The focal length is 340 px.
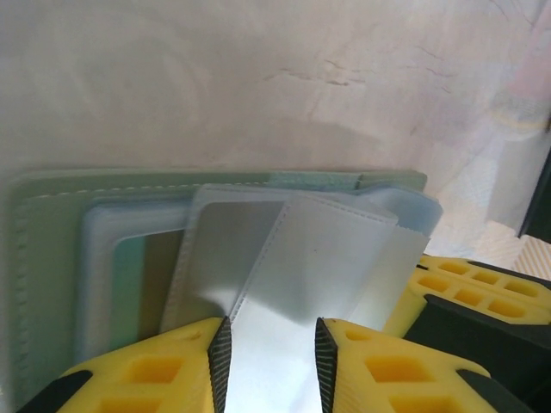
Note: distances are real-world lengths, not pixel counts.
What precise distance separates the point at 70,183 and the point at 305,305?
0.08m

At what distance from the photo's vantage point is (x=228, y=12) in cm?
6.7

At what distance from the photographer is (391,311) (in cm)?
12.4

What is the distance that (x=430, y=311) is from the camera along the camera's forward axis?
4.41 inches

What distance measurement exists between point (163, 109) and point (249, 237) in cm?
4.1

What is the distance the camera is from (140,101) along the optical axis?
0.06 metres

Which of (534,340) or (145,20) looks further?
(534,340)

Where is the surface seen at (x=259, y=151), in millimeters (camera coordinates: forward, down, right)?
(89, -15, -3)

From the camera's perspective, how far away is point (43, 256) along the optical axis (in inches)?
2.51

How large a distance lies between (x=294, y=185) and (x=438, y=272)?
7.5 cm

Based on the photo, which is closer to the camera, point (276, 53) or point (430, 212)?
point (276, 53)

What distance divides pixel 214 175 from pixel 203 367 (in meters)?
0.04

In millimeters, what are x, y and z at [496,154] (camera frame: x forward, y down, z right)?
(228, -36, 154)

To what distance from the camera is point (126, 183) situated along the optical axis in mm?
69

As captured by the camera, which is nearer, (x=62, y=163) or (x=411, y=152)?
(x=62, y=163)

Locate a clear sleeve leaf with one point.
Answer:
(301, 258)

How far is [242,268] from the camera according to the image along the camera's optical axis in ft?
0.32

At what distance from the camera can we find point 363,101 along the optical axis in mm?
109
